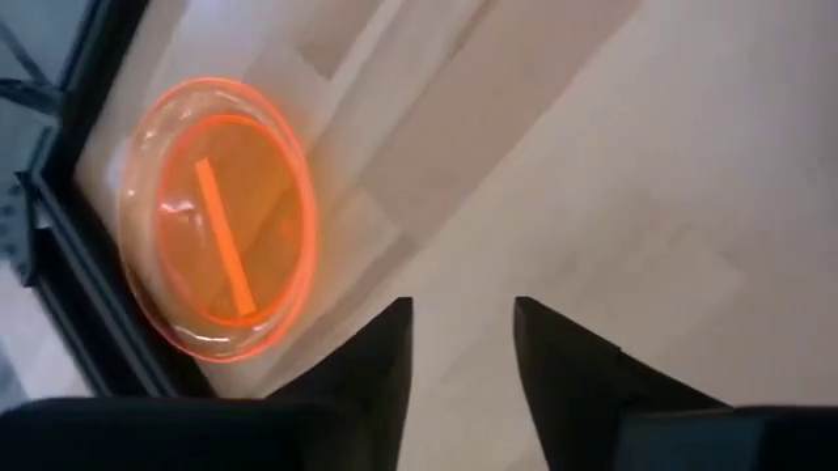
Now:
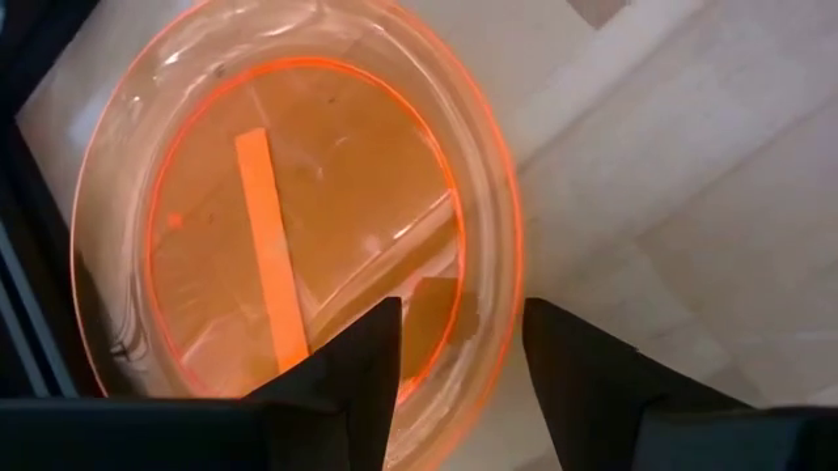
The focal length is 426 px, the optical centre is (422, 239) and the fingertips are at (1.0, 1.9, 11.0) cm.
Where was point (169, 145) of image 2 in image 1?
[162, 176]
